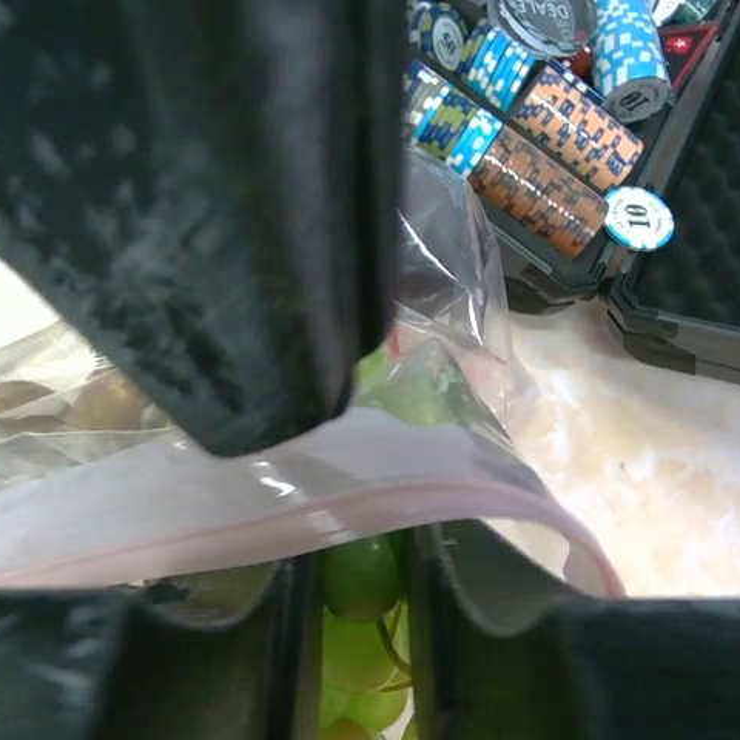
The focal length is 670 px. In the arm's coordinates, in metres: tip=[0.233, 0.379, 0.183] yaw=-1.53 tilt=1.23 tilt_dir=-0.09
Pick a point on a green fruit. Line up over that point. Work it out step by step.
Green fruit: at (361, 586)
Going straight down, the gripper lands at: (244, 538)
Error right in the picture ≈ -0.010 m (as if seen from straight overhead; perspective puts the point's pixel right of the landing spot)
Error up in the picture ≈ -0.027 m
Picture right, in the arm's axes = (cos(yaw), sin(yaw)) = (cos(-1.53), sin(-1.53)) = (0.041, -0.999)
Picture up, in the arm's axes = (-sin(yaw), cos(yaw)) = (0.999, 0.041)
Move = error right * picture right + error up * picture up = -0.010 * (0.041, -0.999) + (-0.027) * (0.999, 0.041) = (-0.027, 0.009) m
New position = tip + move = (0.233, 0.379) + (-0.027, 0.009) = (0.206, 0.388) m
Distance to move = sqrt((-0.027)^2 + 0.009^2) = 0.028 m
Lined up before the move (within 0.02 m)? 0.028 >= 0.02, so no
